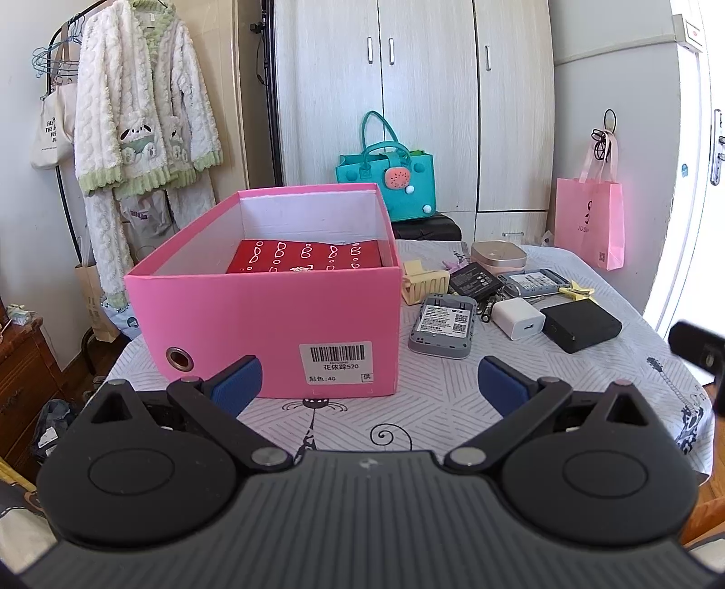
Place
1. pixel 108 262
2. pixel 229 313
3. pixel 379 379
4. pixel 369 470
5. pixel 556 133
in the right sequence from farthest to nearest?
1. pixel 556 133
2. pixel 108 262
3. pixel 379 379
4. pixel 229 313
5. pixel 369 470

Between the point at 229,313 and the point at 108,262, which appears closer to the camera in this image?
the point at 229,313

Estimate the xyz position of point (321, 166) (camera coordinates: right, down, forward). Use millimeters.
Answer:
(-154, -390, 1110)

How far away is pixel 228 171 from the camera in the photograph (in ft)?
3.876

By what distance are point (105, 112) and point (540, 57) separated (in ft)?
4.794

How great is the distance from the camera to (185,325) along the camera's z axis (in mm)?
216

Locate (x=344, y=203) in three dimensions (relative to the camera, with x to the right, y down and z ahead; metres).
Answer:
(-0.029, -0.102, 0.445)

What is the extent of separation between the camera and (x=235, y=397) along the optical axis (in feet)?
0.367

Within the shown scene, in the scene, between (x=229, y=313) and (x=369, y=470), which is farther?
(x=229, y=313)

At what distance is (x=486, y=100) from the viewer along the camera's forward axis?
1050 millimetres

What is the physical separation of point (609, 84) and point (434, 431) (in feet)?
3.849

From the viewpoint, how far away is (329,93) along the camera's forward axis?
3.293ft

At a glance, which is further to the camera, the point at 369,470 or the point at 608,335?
the point at 608,335

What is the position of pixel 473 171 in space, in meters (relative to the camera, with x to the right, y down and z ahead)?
(0.400, -0.400, 1.166)

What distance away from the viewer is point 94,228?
0.694 m

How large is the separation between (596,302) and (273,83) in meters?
1.128

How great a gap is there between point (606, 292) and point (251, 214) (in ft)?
1.688

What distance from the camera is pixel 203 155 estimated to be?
3.243 ft

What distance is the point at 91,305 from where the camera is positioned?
40.87 inches

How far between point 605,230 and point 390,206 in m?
0.668

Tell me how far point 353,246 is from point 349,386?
9.95 inches

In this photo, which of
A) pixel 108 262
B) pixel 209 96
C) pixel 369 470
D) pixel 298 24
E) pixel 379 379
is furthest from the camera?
pixel 209 96

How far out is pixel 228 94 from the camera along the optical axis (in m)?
1.047
